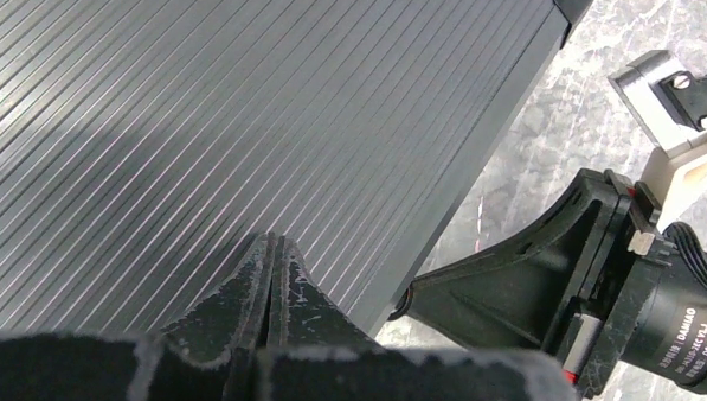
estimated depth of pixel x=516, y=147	36.0 centimetres.
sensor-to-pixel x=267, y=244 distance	13.4 centimetres.
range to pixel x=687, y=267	23.1 centimetres.
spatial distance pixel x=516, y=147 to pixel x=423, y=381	34.7 centimetres.
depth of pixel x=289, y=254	12.4 centimetres.
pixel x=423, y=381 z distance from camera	3.3 centimetres.
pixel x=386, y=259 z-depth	17.2 centimetres.
